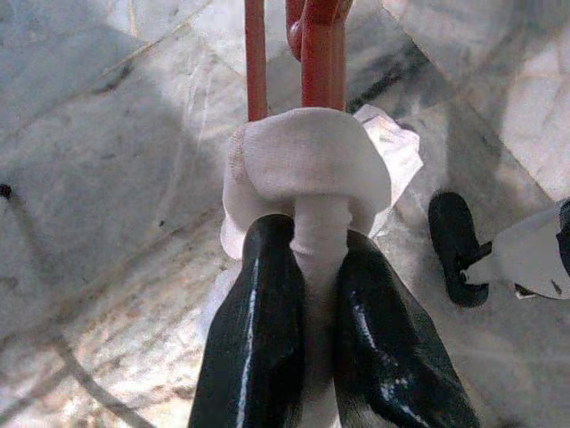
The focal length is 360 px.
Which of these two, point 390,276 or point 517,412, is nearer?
point 390,276

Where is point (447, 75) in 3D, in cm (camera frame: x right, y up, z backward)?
(27.8, 24.2, -62.9)

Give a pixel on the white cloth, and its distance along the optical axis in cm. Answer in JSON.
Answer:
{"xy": [307, 164], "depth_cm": 7.2}

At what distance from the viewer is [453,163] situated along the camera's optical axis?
24.49 inches

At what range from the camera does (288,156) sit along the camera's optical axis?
0.074m

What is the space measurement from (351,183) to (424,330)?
3.0 centimetres

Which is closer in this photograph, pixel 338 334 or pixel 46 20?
pixel 338 334

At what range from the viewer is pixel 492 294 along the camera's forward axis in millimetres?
611

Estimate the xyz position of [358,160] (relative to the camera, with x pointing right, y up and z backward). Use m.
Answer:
(0.015, 0.011, -0.075)

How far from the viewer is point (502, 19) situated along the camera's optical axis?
631 mm

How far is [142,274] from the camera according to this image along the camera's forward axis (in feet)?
2.039

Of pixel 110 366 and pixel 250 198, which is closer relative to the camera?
pixel 250 198

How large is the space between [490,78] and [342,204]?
692mm

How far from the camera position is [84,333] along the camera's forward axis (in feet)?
2.022

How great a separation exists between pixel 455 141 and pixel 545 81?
189mm

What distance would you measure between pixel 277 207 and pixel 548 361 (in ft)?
2.364

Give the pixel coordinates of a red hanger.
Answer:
[320,53]

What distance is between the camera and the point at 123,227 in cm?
62.7

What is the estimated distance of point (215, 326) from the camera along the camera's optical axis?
0.065m
